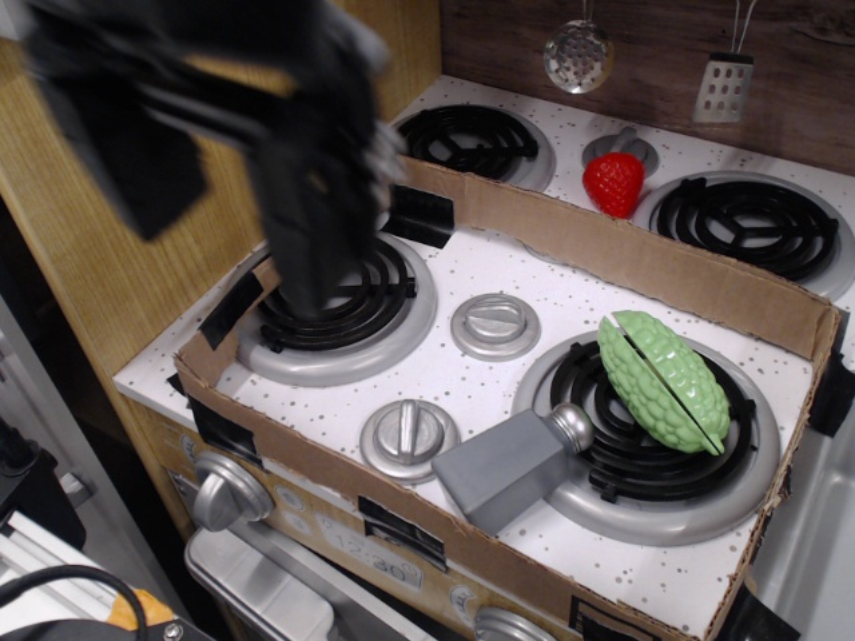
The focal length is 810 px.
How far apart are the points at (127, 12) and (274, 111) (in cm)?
3.1
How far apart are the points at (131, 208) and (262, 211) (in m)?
0.059
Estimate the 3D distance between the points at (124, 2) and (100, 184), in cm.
6.3
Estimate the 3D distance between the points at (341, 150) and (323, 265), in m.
0.029
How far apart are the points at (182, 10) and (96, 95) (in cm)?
5.0
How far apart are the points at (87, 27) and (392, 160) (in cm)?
8.1
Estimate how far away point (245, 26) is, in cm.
14.7
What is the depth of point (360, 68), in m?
0.134
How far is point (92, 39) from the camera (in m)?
0.181
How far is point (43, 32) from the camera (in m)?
0.180
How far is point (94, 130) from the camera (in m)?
0.186
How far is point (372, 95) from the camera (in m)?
0.144
